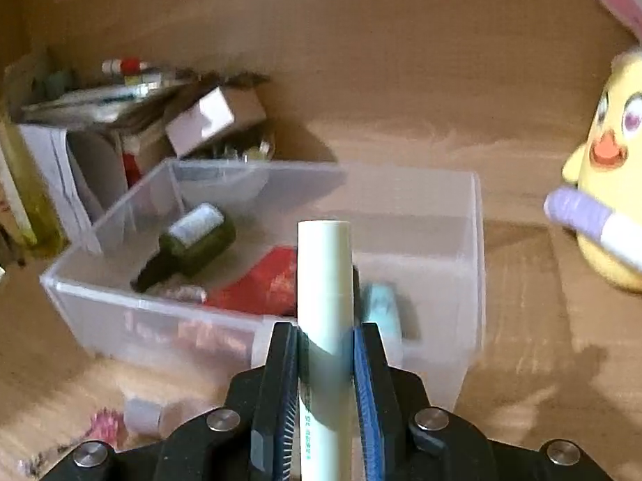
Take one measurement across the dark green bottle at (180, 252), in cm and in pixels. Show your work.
Real size ≈ 4.1 cm
Opposite edges: (164, 231), (197, 273)
Size in pixels = sqrt((197 - 164)^2 + (273 - 231)^2) = 53 px
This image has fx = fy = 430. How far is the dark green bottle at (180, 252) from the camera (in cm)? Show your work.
Distance from the camera = focal length * real size / size in pixels = 430 * 4.1 / 53 = 33.3 cm
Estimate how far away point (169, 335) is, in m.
0.226
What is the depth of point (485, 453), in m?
0.064
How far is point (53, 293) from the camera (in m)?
0.239
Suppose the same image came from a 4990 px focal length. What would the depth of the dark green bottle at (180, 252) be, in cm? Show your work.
Distance from the camera = focal length * real size / size in pixels = 4990 * 4.1 / 53 = 386.0 cm
